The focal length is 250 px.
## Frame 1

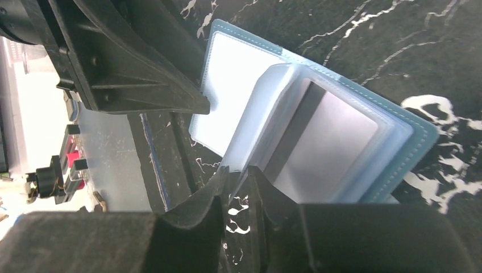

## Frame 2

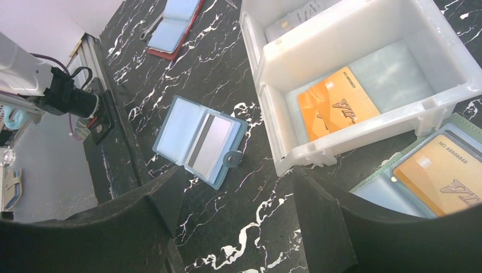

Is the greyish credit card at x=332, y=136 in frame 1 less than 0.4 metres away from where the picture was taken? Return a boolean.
True
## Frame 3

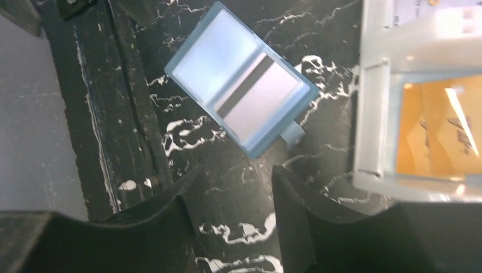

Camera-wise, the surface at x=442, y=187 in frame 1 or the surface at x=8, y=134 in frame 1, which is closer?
The surface at x=442, y=187 in frame 1
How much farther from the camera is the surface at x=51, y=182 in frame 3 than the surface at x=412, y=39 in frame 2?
0.147 metres
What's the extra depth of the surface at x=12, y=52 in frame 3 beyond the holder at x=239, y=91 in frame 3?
0.150 metres
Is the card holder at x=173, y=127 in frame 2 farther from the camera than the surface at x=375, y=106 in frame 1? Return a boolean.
True
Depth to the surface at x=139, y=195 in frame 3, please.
0.334 metres
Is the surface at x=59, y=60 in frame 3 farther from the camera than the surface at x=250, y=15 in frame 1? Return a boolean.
True
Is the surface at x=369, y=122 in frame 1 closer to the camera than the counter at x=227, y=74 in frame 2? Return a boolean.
True
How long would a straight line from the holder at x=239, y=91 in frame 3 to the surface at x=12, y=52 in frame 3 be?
0.437 metres
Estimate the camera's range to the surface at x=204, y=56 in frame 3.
0.285 metres
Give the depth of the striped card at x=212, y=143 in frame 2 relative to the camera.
0.364 metres
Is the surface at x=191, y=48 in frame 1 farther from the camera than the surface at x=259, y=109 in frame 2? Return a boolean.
False
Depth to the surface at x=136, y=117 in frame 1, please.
0.379 metres
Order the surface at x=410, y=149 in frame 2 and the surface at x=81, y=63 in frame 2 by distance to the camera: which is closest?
The surface at x=410, y=149 in frame 2
